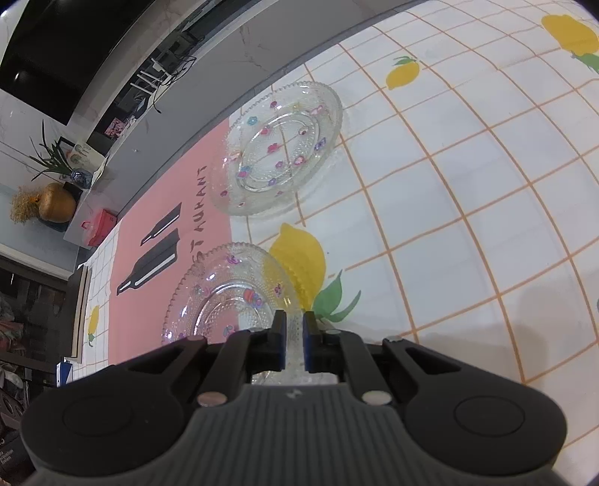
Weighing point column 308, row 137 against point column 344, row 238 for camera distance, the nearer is point column 344, row 238.
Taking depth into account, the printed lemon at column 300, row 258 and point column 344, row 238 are 0.034 m apart.
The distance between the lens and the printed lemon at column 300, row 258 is 0.190 m.
